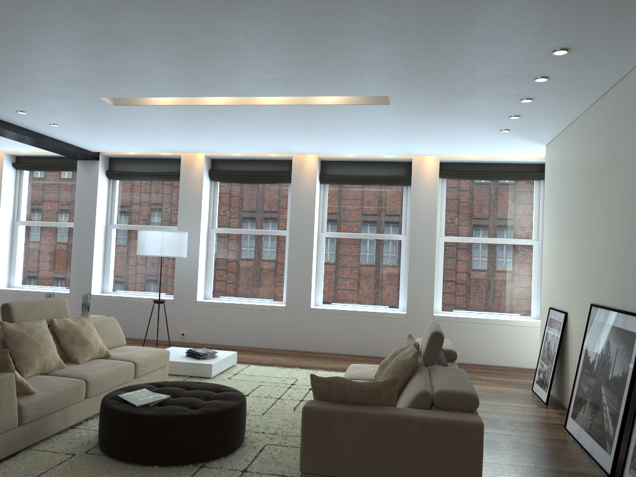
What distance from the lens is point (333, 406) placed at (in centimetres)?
314

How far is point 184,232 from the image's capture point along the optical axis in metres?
7.84

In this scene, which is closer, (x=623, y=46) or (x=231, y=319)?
(x=623, y=46)

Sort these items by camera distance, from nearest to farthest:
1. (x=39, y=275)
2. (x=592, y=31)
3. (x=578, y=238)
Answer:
(x=592, y=31)
(x=578, y=238)
(x=39, y=275)

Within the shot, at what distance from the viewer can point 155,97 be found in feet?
19.5

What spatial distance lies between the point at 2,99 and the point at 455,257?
6304 mm

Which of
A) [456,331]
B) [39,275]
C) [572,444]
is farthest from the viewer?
[39,275]

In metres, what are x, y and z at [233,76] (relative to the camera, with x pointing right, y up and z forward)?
(-0.74, 1.43, 4.86)

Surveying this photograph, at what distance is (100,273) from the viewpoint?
9.29m

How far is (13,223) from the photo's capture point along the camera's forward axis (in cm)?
972

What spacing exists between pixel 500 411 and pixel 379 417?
2919mm

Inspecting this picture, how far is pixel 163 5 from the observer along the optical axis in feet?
11.6

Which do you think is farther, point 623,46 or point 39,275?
point 39,275

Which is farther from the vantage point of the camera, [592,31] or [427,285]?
[427,285]

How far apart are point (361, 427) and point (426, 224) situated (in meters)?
5.46

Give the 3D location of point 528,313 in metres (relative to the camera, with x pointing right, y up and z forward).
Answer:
(3.13, -1.11, 8.20)

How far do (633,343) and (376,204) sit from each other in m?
5.14

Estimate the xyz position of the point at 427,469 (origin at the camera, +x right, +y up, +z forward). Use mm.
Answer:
(594, -1251, 2986)

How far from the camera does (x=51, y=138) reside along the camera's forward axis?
312 inches

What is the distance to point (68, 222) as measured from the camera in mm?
9579

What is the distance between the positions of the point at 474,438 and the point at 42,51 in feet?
14.0

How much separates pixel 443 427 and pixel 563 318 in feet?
11.2

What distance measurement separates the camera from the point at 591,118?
521cm
